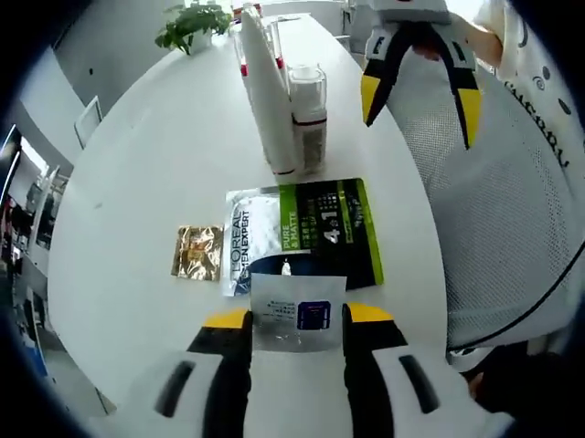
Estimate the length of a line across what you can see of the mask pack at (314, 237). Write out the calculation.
Real size ≈ 15.8 cm
Opposite edges: (223, 246), (374, 232)
Size in the image = √((374 − 223)² + (246 − 232)²) = 152 px
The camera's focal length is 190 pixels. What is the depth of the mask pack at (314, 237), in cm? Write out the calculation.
Distance = focal length × real size ÷ size in the image = 190 × 15.8 ÷ 152 = 19.8 cm
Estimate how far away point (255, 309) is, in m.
0.118
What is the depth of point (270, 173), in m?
0.226
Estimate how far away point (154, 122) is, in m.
0.326
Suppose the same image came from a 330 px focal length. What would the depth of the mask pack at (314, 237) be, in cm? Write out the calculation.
Distance = focal length × real size ÷ size in the image = 330 × 15.8 ÷ 152 = 34.3 cm
